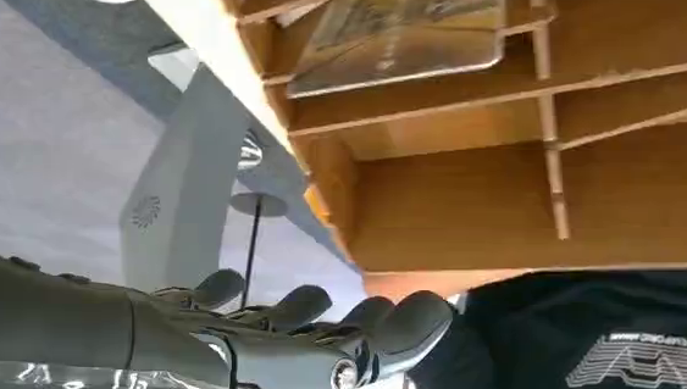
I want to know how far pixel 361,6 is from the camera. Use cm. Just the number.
16.3
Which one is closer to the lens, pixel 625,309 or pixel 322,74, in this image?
pixel 322,74
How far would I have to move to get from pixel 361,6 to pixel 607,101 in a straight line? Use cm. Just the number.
10.3
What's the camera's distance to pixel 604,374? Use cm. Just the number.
81.3
